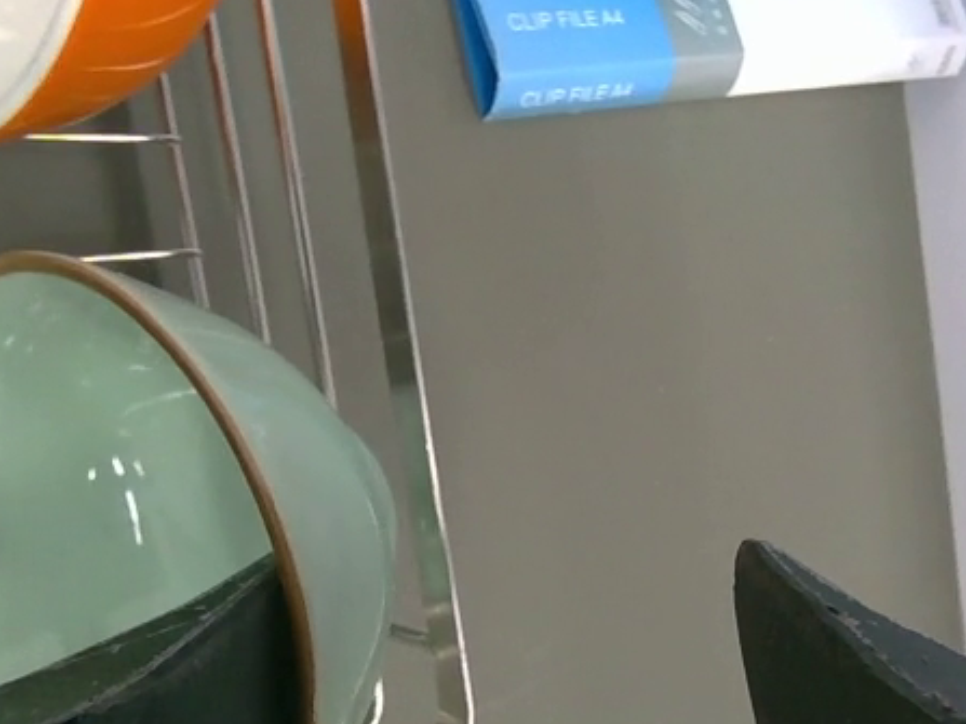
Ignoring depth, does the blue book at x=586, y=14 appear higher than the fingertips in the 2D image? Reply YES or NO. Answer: YES
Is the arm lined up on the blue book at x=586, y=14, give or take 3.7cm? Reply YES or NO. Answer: YES
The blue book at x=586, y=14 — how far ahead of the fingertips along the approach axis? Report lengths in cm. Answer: approximately 24.5cm
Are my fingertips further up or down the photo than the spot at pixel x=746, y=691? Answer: up
